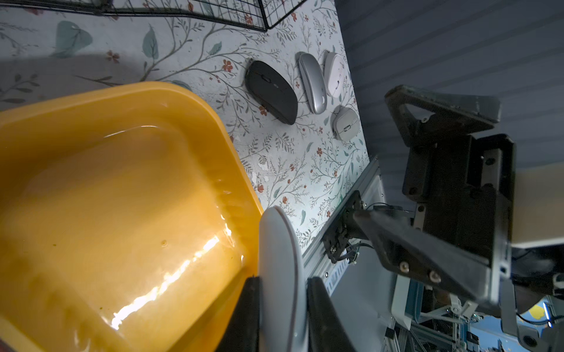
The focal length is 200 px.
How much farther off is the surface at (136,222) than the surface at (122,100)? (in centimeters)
4.3
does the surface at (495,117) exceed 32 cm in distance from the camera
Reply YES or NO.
NO.
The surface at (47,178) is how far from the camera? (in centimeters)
14.4
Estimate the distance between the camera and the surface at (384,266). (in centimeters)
15.5
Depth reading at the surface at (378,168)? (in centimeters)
67.4
